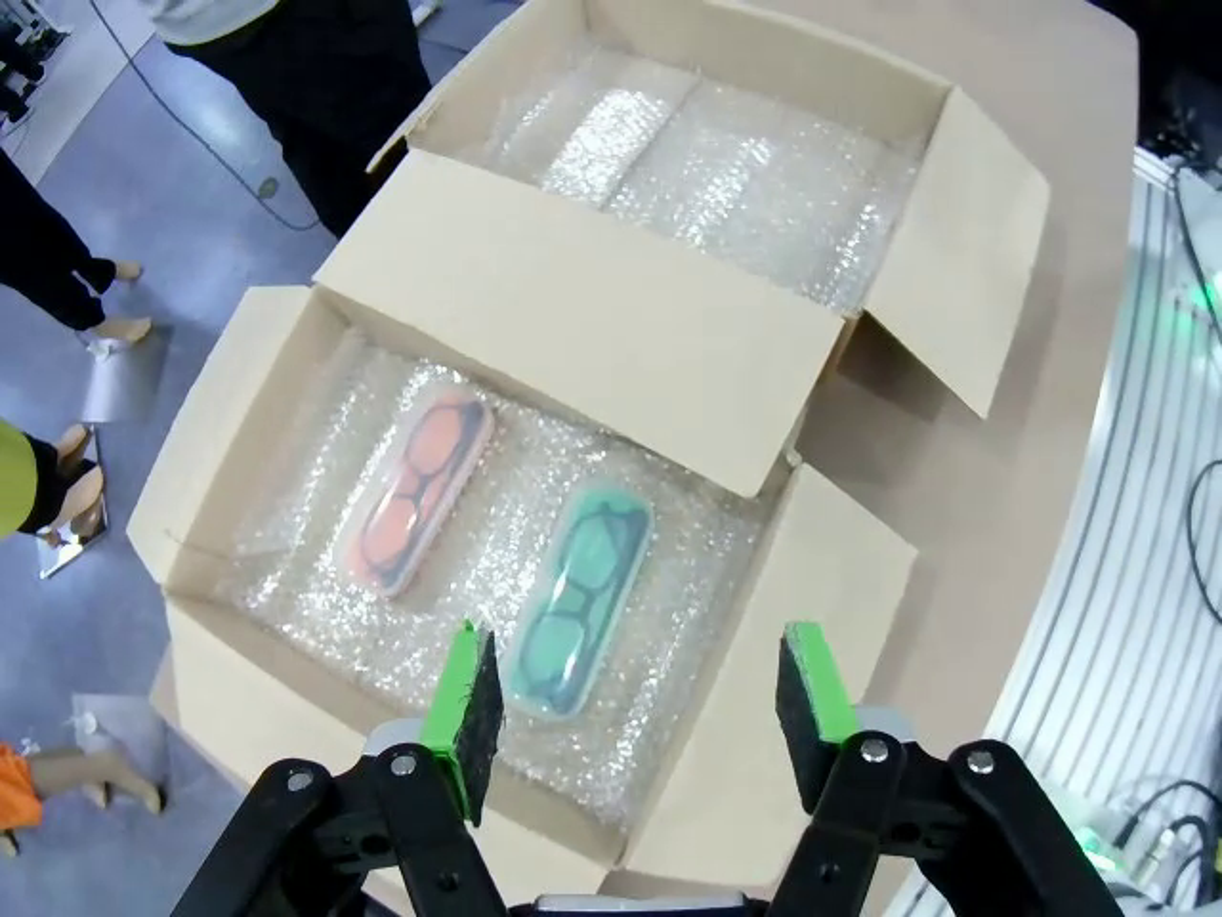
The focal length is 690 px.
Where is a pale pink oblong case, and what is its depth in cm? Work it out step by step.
Pixel: (419, 491)
Opposite edges: (361, 581), (469, 390)
Size in the image = sqrt((469 - 361)**2 + (581 - 390)**2) = 219 px
Physical size ~ 16.8 cm
Depth = focal length * physical size / size in the image = 690 * 16.8 / 219 = 52.9 cm
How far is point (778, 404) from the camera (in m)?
0.427
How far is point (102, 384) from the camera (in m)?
1.630
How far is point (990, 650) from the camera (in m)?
0.429
